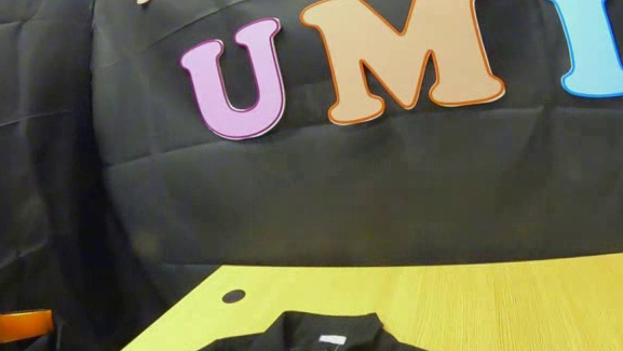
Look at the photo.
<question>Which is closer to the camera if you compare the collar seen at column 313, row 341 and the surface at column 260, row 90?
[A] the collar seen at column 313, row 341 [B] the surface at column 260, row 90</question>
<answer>A</answer>
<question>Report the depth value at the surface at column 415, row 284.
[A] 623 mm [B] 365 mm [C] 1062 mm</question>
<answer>A</answer>
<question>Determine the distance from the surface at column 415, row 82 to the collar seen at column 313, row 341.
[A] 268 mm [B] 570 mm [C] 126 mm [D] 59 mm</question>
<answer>B</answer>
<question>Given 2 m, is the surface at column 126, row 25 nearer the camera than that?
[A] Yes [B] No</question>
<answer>A</answer>
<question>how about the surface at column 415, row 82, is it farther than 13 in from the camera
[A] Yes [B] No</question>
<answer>A</answer>
